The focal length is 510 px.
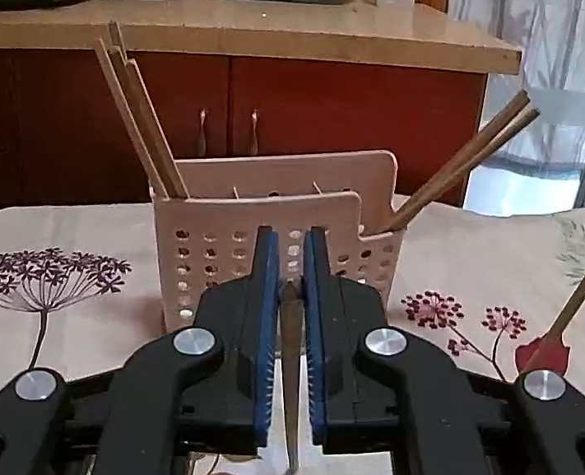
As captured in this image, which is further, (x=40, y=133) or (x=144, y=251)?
(x=40, y=133)

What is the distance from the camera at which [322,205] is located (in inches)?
12.95

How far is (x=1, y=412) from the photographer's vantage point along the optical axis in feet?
0.216

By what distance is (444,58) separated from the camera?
0.630 metres

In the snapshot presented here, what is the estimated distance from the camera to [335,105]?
68.4 centimetres

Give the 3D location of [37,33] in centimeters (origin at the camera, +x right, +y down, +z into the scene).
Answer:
(-36.2, -26.8, 60.4)

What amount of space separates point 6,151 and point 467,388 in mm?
813

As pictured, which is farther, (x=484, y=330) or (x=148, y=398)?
(x=484, y=330)

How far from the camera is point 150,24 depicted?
2.032 feet

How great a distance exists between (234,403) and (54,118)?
0.727 m

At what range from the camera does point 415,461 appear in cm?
6.3

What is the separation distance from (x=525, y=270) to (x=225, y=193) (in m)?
0.335

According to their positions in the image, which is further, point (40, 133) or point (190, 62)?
point (40, 133)

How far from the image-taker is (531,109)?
29.9 centimetres

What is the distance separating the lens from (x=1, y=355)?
352 mm

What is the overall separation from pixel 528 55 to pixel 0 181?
144.7 centimetres

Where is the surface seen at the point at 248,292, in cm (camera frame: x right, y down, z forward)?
(-0.9, 1.1, 10.3)
